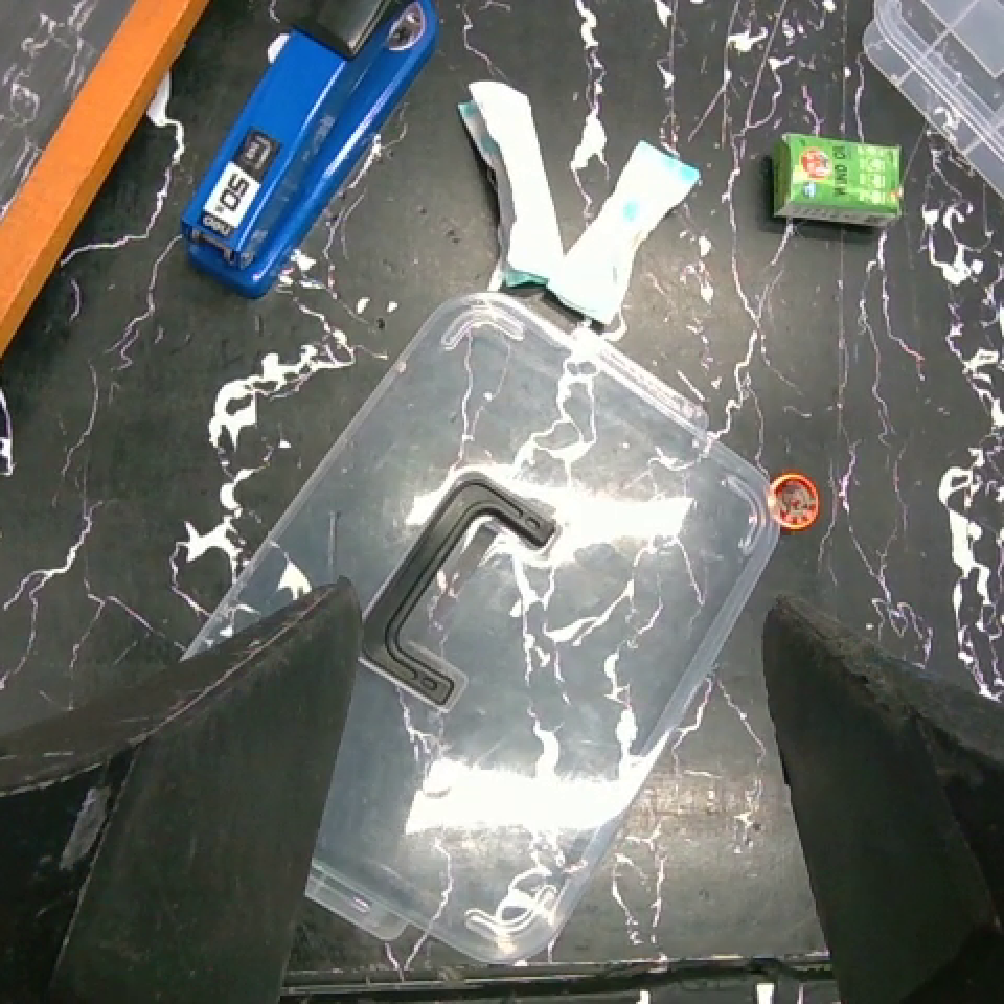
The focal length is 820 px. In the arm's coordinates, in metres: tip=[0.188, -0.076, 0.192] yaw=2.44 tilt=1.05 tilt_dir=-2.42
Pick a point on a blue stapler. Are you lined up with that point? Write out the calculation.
Blue stapler: at (346, 63)
Going straight down, the gripper lands at: (450, 625)
Offset right in the image ≈ -0.048 m
Offset up in the image ≈ 0.199 m
Image right, in the arm's axes = (cos(yaw), sin(yaw)) = (cos(2.44), sin(2.44)) = (-0.764, 0.645)
Image up, in the arm's axes = (-sin(yaw), cos(yaw)) = (-0.645, -0.764)
Move = offset right · image right + offset up · image up = -0.048 · (-0.764, 0.645) + 0.199 · (-0.645, -0.764) = (-0.092, -0.183) m
Target = tip + move = (0.188, -0.076) + (-0.092, -0.183) = (0.096, -0.259) m
Distance to move = √((-0.092)² + (-0.183)²) = 0.205 m
Lined up (within 0.02 m)? 0.205 ≥ 0.02, so no
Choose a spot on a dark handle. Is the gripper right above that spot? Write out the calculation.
Dark handle: at (477, 500)
Going straight down, the gripper lands at: (450, 625)
Offset right in the image ≈ 0.007 m
Offset up in the image ≈ 0.046 m
Image right, in the arm's axes = (cos(yaw), sin(yaw)) = (cos(2.44), sin(2.44)) = (-0.764, 0.645)
Image up, in the arm's axes = (-sin(yaw), cos(yaw)) = (-0.645, -0.764)
Move = offset right · image right + offset up · image up = 0.007 · (-0.764, 0.645) + 0.046 · (-0.645, -0.764) = (-0.035, -0.031) m
Target = tip + move = (0.188, -0.076) + (-0.035, -0.031) = (0.153, -0.107) m
Distance to move = √((-0.035)² + (-0.031)²) = 0.047 m
Lined up (within 0.02 m)? 0.047 ≥ 0.02, so no
